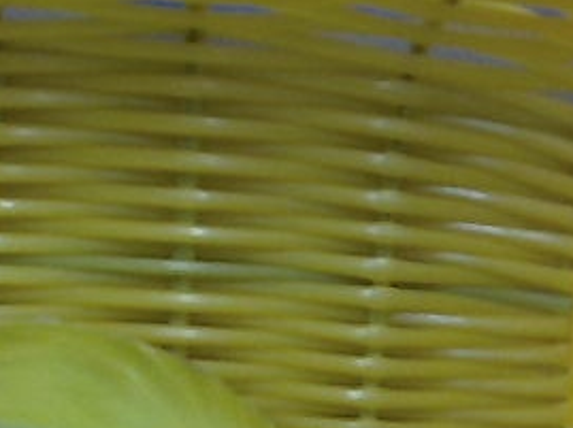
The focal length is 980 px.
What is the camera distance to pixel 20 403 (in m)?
0.11

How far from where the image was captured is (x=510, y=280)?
15.5cm

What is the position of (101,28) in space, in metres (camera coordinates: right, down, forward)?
(-0.027, -0.027, 0.144)

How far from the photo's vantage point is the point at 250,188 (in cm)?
15.0

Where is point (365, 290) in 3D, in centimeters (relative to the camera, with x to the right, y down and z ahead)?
(1.2, 1.2, 15.2)

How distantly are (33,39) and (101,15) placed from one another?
11mm

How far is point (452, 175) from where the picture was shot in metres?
0.15

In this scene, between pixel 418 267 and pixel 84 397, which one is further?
pixel 418 267

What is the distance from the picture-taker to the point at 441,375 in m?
0.15

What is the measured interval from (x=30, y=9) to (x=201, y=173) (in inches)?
1.37

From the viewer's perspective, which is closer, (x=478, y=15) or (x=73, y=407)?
(x=73, y=407)

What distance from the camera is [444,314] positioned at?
0.15 meters

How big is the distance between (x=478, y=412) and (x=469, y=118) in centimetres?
4.6

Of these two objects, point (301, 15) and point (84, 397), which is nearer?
point (84, 397)

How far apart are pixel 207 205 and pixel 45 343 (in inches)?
1.26

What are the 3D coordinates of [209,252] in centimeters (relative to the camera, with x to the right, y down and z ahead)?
(-1.2, 0.6, 15.1)

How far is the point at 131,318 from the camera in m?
0.15

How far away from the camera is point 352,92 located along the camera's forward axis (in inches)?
5.89

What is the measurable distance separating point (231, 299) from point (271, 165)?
0.070 ft

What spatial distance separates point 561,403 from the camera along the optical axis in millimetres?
158
